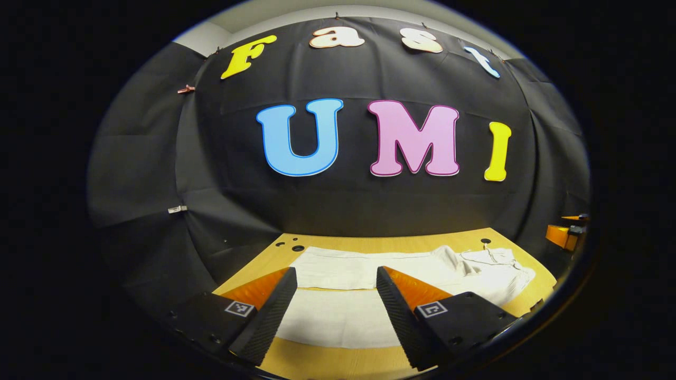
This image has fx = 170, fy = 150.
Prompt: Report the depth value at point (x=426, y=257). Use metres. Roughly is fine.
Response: 0.48 metres

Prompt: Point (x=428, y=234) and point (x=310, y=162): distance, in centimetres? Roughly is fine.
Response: 55 centimetres

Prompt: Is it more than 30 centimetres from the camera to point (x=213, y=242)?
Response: yes

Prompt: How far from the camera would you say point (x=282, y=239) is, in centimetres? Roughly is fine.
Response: 66 centimetres

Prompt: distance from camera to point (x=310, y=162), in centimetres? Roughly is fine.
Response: 52 centimetres

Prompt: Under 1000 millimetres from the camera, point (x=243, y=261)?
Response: yes

